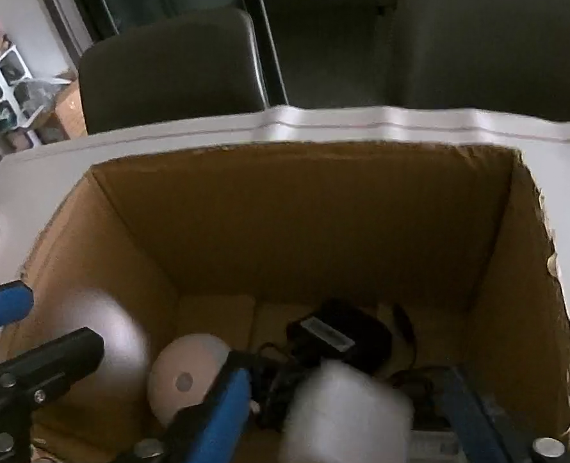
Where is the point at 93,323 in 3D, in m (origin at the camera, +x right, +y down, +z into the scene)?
(-0.119, 0.053, 0.217)

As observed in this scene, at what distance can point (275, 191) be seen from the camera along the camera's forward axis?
195 millimetres

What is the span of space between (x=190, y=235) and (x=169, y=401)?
10.4cm

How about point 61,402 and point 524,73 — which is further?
point 524,73

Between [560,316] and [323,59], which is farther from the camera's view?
[323,59]

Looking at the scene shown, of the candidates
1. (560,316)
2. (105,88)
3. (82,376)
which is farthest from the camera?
(105,88)

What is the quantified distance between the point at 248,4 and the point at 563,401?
146.8 cm

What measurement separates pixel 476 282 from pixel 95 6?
175.7cm

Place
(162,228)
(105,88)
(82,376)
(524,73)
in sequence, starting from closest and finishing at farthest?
(82,376)
(162,228)
(524,73)
(105,88)

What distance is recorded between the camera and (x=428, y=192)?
0.170m

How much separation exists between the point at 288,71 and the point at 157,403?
1981 mm

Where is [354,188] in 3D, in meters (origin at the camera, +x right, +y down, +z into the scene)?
(0.032, -0.020, 0.181)

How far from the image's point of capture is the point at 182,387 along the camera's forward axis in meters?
0.223

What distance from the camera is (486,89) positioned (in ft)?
1.696

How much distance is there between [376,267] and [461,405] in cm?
13.7

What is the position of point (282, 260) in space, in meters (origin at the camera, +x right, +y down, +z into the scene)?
(-0.002, 0.018, 0.243)

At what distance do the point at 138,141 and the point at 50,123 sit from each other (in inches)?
53.52

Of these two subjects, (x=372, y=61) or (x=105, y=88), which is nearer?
(x=105, y=88)

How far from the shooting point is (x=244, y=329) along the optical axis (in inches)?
11.18

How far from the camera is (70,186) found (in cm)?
50.7

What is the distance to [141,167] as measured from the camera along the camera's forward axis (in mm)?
203

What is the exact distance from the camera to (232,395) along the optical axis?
0.101m

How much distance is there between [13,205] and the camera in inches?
21.12
